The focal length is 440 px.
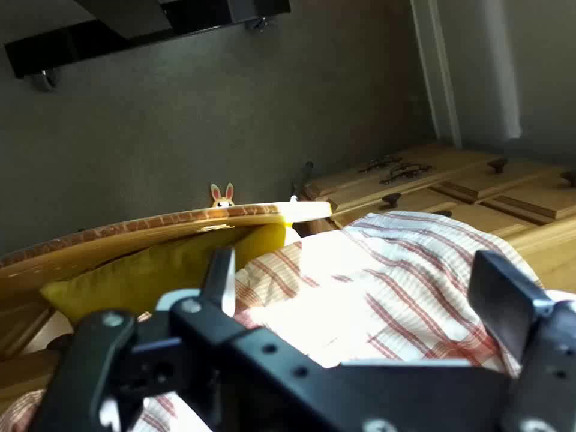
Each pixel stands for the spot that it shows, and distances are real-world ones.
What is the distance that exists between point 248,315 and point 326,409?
397mm

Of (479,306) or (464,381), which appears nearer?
(464,381)

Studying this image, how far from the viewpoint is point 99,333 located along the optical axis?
0.327 feet

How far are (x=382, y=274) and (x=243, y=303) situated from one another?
0.152 metres

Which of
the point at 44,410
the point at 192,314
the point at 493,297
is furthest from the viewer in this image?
the point at 493,297

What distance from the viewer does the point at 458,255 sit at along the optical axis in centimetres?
46.8

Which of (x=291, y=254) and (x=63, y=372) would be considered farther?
(x=291, y=254)

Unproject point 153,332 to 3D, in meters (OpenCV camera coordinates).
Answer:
(-0.034, 0.030, 0.111)

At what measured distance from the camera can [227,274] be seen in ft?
0.445

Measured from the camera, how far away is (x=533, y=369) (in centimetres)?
8.9

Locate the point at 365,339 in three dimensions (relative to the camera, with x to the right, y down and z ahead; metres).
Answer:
(0.079, 0.128, 0.459)

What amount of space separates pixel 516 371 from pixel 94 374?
1.549ft

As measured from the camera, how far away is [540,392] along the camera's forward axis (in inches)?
3.18

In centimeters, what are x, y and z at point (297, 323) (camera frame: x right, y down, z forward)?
(0.9, 11.1, 45.8)

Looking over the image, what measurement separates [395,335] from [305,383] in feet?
1.331

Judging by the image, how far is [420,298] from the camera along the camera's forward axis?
456 millimetres

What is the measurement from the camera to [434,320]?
455 mm

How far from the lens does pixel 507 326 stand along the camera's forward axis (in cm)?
13.7

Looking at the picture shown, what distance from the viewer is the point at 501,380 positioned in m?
0.095

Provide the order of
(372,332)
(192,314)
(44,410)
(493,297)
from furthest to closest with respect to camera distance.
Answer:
(372,332) > (493,297) > (192,314) > (44,410)

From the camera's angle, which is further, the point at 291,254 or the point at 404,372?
the point at 291,254

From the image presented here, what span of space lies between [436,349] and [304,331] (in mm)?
139
